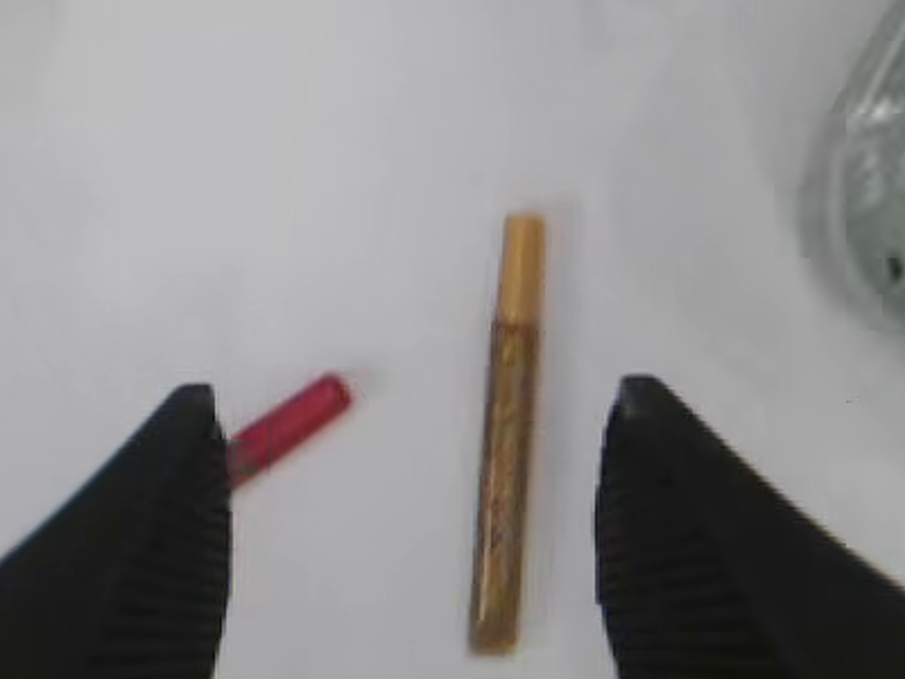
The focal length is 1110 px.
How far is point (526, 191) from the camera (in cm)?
33.6
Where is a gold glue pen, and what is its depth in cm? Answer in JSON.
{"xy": [503, 433], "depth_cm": 31.7}
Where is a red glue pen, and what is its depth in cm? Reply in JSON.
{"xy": [288, 428], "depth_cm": 32.8}
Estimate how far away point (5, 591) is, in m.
0.079
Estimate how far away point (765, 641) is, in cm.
7.2
